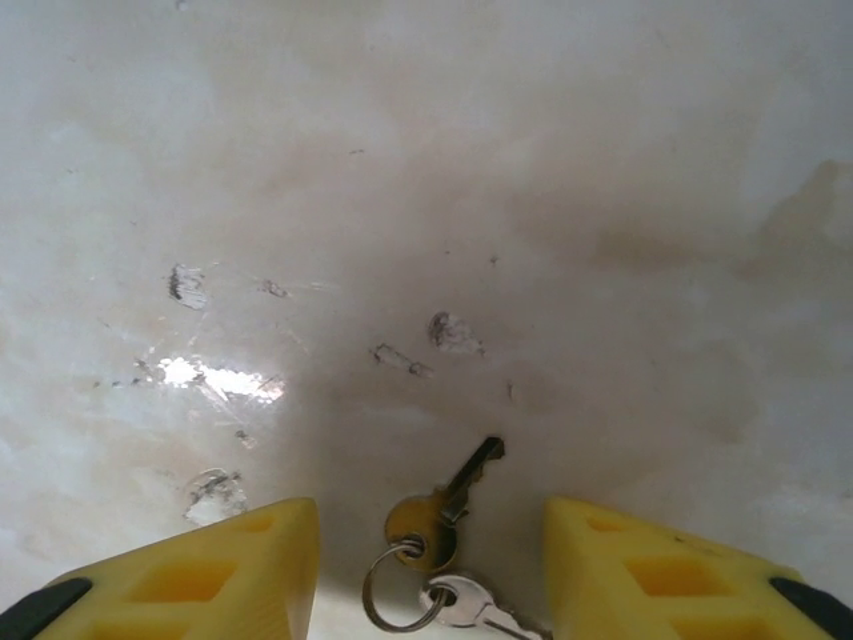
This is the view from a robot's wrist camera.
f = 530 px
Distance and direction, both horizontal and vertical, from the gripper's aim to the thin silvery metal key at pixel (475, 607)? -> 1 cm right, 2 cm down
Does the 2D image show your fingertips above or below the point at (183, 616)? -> above
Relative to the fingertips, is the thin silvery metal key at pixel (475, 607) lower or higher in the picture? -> lower
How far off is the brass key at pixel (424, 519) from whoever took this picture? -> about 10 cm
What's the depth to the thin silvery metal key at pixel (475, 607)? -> about 10 cm
